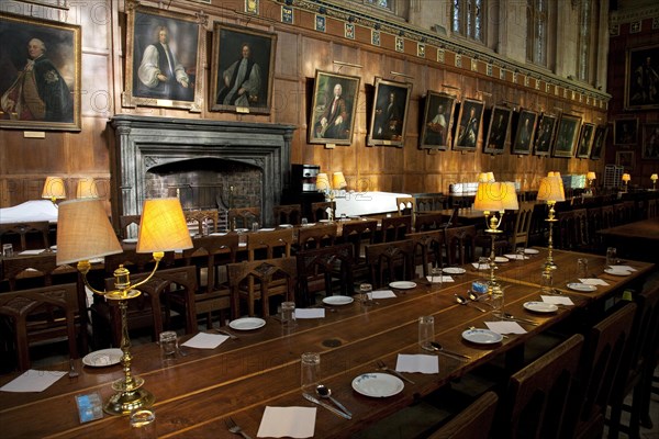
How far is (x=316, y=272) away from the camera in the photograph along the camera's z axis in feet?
14.2

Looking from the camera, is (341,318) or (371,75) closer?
(341,318)

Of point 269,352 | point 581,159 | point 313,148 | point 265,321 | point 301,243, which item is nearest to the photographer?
point 269,352

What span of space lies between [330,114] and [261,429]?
313 inches

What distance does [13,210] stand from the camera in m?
5.66

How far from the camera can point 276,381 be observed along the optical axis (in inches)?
70.9

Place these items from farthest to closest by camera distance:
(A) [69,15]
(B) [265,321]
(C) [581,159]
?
(C) [581,159]
(A) [69,15]
(B) [265,321]

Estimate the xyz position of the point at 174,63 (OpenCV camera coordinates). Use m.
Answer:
(-2.29, -2.30, 6.80)

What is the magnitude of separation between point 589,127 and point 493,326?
18.9 m

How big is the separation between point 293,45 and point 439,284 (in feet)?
21.3

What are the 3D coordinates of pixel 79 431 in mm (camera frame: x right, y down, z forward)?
(-778, 662, 1440)

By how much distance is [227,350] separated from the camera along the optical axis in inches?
82.2

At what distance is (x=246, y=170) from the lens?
8133 mm

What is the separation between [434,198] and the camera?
35.6 ft

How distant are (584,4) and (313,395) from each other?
21053 millimetres

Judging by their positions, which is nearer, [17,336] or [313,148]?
[17,336]

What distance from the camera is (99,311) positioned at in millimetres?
3479

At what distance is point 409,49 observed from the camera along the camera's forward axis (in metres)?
10.4

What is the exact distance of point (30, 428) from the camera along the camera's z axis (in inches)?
57.4

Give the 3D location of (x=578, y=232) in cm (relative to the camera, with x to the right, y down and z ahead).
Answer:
(333, 17, 618)

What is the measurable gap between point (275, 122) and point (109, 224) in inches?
270

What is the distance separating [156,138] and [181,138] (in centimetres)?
39

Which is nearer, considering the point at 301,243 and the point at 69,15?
the point at 301,243
